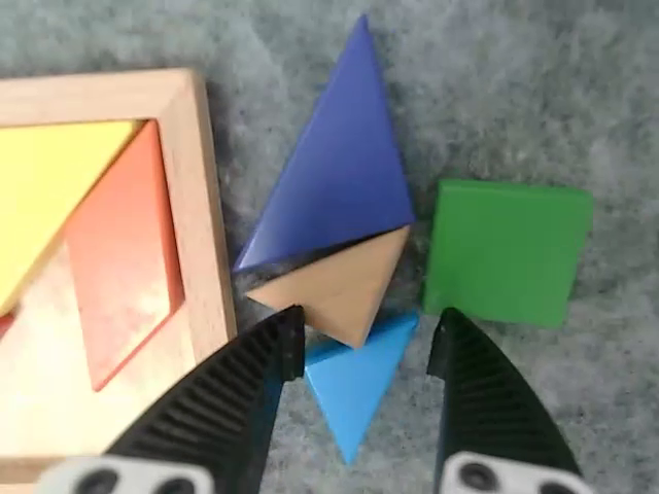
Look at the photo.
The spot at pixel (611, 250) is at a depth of one hundred eighteen millimetres.
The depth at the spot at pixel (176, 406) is eighty-eight millimetres.
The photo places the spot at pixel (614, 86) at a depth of one hundred eight millimetres.
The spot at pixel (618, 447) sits one hundred thirty-five millimetres from the camera.
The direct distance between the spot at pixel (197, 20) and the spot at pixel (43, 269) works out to seventy-seven millimetres.
